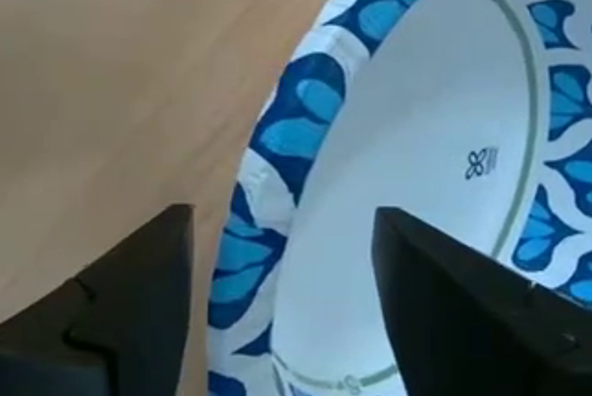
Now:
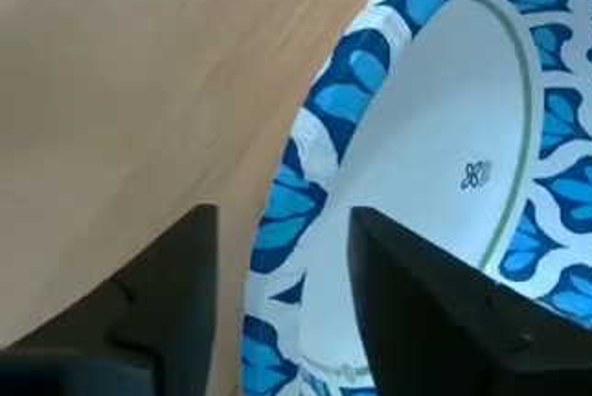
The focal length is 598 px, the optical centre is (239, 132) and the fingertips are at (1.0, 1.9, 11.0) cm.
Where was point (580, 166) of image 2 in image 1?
out of view
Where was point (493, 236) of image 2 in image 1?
[504, 225]
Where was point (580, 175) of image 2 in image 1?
out of view
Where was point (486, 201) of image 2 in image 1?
[494, 189]
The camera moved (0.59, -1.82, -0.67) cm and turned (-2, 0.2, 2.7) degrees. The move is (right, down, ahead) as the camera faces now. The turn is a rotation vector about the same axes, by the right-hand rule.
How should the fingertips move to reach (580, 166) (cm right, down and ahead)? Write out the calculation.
Match in image 1: out of view, so can't triangulate
Depth by eye ≈ 19.2 cm
Right of the camera ≈ 11.1 cm
Down from the camera ≈ 1.1 cm
Offset = (right, down, depth) − fingertips = (11.1, 1.1, 19.2) − (1.0, 1.9, 11.0) = (10.1, -0.8, 8.2) cm
Would closing now pinch that exact spot? no
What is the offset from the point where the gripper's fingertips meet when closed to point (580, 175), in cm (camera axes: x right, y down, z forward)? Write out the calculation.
Match in image 1: out of view, so can't triangulate
Depth by eye ≈ 19.3 cm
Right of the camera = (x − centre x) × depth ÷ focal length = (580 − 239) × 19.3 ÷ 598 = 11.0 cm
Down from the camera = (y − centre y) × depth ÷ focal length = (175 − 132) × 19.3 ÷ 598 = 1.4 cm
Offset = (right, down, depth) − fingertips = (11.0, 1.4, 19.3) − (1.0, 1.9, 11.0) = (10.0, -0.5, 8.3) cm
Would closing now pinch that exact spot? no
